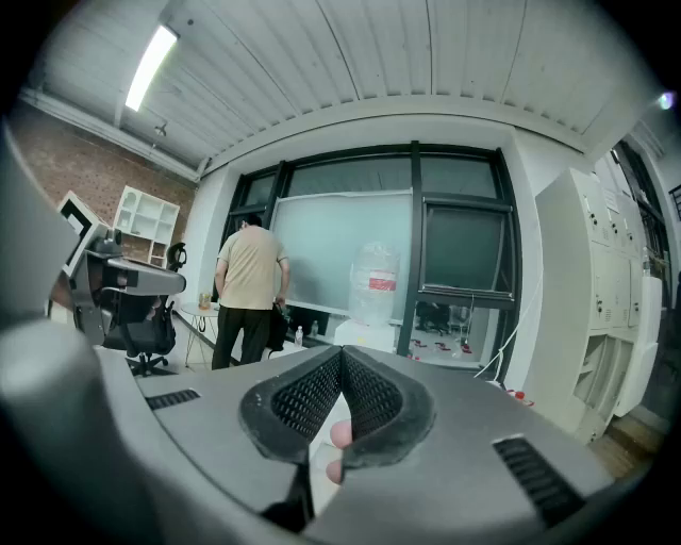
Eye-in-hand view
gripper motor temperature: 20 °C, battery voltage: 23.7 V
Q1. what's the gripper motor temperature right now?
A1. 20 °c

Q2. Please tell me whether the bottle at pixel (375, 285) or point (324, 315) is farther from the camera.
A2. point (324, 315)

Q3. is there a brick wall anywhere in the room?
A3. yes, on the left side

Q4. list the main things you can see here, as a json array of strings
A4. ["person", "large water jug", "window", "lockers", "office chair", "white shelf", "brick wall", "ceiling light", "gripper jaws"]

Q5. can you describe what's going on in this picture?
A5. a wide fisheye view shows a room with a white ceiling, a brick wall, dark-framed windows and pale lockers on the right. someone in a beige t-shirt and dark trousers stands with their back to the camera, near a big clear water jug. the gripper's dark textured jaws are in the foreground.

